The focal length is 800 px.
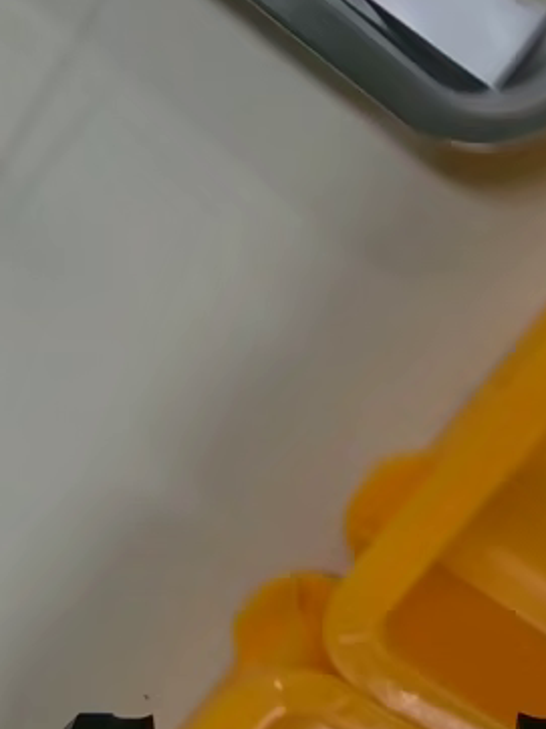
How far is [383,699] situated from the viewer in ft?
0.729

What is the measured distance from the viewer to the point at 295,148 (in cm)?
24.8

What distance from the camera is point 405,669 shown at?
21.9 cm

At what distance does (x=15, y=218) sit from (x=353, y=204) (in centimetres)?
10.8

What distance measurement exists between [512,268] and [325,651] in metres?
0.132

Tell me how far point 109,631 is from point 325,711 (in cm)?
10.7

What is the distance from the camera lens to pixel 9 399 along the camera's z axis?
27.8 cm

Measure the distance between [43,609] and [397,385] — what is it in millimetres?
154

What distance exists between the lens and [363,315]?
26.1cm

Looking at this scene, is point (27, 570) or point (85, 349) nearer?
point (85, 349)

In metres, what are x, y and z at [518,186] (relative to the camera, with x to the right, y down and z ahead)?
(0.078, -0.057, 0.246)

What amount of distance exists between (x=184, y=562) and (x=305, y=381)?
3.19 inches

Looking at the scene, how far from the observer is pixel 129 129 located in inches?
9.85

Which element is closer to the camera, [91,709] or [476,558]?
[476,558]

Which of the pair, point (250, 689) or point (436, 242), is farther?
point (436, 242)

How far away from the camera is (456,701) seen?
0.222 metres

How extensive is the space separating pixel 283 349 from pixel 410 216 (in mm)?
60

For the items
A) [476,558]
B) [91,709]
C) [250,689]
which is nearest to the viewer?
[250,689]

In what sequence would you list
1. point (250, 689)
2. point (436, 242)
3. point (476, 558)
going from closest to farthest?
point (250, 689)
point (436, 242)
point (476, 558)

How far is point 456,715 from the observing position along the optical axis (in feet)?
0.729

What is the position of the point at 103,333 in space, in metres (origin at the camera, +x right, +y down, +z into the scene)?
(-0.056, -0.010, 0.269)

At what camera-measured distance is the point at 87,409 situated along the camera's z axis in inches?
10.91

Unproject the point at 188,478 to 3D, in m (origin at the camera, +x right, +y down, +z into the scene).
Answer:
(-0.029, 0.040, 0.281)
